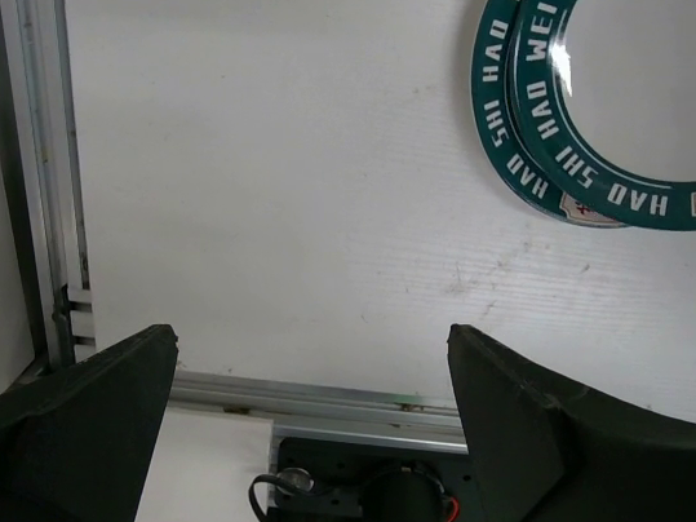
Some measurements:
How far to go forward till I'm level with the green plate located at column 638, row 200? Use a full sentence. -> Along where the gripper points, the separation between its tips and the green plate located at column 638, row 200 is 134 mm.
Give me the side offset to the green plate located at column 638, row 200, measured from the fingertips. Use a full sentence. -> Laterally, the green plate located at column 638, row 200 lies away from the gripper tips by 185 mm to the right.
